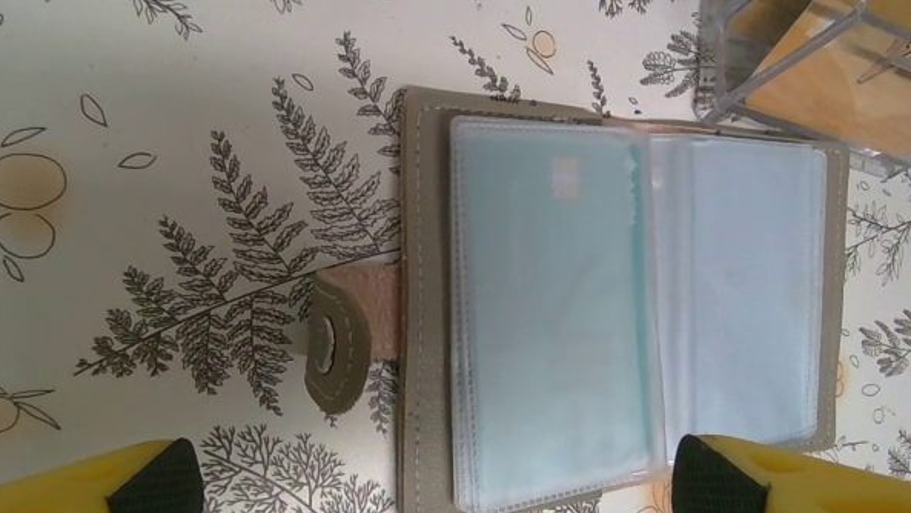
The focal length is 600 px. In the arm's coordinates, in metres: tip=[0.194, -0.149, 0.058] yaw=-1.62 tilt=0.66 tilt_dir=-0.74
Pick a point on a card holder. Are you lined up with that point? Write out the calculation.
Card holder: at (619, 323)
Where the gripper would land, going straight down: (342, 406)
Offset right in the picture ≈ 0.073 m
Offset up in the picture ≈ 0.016 m
Picture right, in the arm's axes = (cos(yaw), sin(yaw)) = (cos(-1.62), sin(-1.62)) = (-0.049, -0.999)
Picture up, in the arm's axes = (-sin(yaw), cos(yaw)) = (0.999, -0.049)
Move = offset right · picture right + offset up · picture up = 0.073 · (-0.049, -0.999) + 0.016 · (0.999, -0.049) = (0.012, -0.074) m
Target = tip + move = (0.194, -0.149) + (0.012, -0.074) = (0.206, -0.223) m
Distance to move = √(0.012² + (-0.074)²) = 0.075 m
Lined up (within 0.02 m)? 0.075 ≥ 0.02, so no
